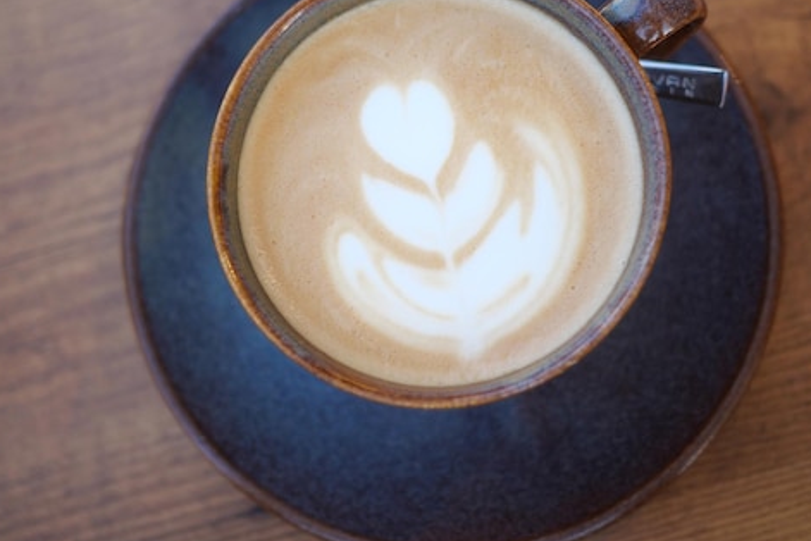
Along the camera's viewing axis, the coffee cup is 0.291m out.
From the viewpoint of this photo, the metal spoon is 0.299m away.
